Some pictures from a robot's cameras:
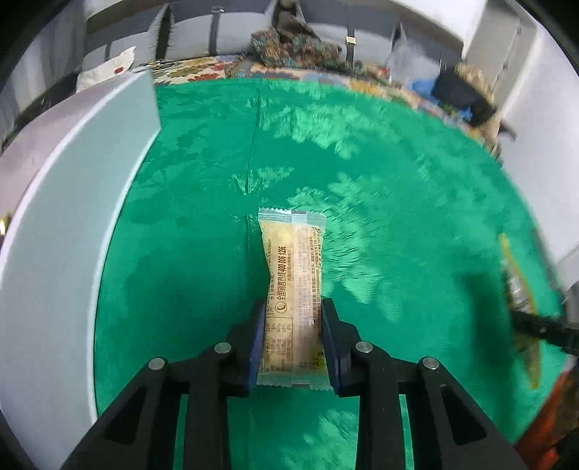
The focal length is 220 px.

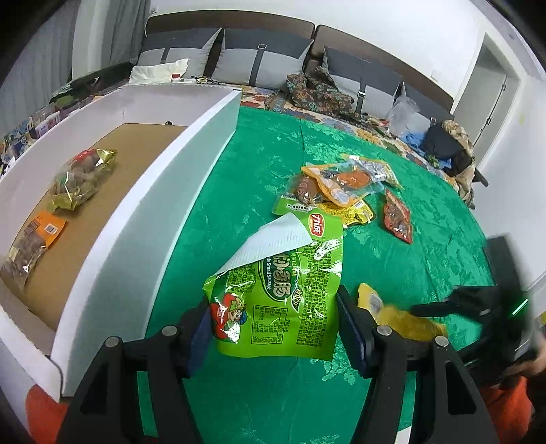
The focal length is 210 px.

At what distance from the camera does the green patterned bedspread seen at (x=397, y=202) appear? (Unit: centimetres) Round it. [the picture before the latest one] 23
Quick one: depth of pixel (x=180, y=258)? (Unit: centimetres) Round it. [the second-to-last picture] 16
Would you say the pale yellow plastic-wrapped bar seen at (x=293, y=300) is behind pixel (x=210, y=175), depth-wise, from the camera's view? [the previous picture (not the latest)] no
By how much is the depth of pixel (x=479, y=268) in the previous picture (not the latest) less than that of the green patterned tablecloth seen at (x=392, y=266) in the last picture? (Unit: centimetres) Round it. 7
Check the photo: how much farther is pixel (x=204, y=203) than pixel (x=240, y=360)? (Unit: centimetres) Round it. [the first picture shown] 12
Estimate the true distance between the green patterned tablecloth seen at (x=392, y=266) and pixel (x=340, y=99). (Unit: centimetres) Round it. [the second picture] 98
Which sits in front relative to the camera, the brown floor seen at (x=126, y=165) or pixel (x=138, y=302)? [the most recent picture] pixel (x=138, y=302)
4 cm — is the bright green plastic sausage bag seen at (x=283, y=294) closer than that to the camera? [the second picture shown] no
